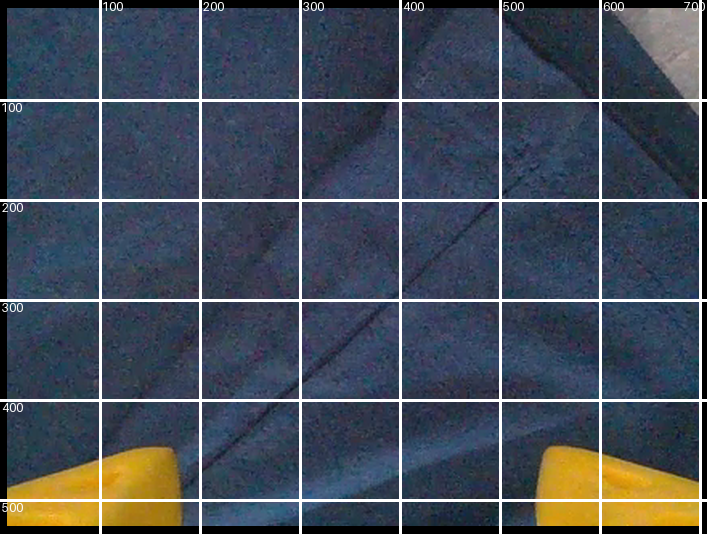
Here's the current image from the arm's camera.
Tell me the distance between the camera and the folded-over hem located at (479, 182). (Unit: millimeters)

149 mm

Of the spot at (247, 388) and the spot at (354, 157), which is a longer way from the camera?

the spot at (247, 388)

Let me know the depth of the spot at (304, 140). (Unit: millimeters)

159 mm

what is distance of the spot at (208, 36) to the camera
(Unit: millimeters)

159 mm

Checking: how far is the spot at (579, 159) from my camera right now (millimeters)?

140 mm

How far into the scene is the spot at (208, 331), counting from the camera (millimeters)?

188 mm

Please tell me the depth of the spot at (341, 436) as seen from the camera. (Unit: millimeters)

184 mm

